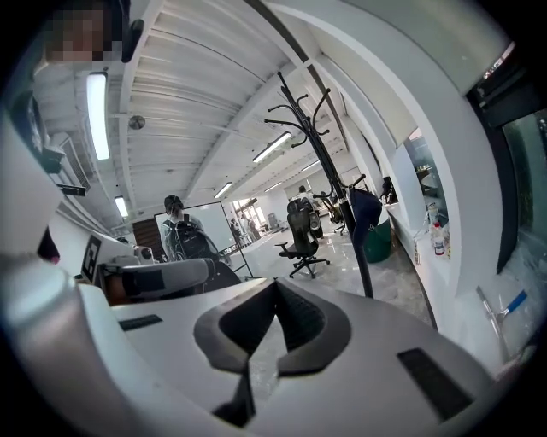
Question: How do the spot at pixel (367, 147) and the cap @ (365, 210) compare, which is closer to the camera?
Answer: the cap @ (365, 210)

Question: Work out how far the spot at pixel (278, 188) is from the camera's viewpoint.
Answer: about 425.6 centimetres

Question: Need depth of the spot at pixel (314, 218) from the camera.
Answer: about 200.7 centimetres

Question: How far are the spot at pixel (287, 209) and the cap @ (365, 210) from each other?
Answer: about 133.8 centimetres

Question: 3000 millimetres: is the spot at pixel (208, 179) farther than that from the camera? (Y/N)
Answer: Y

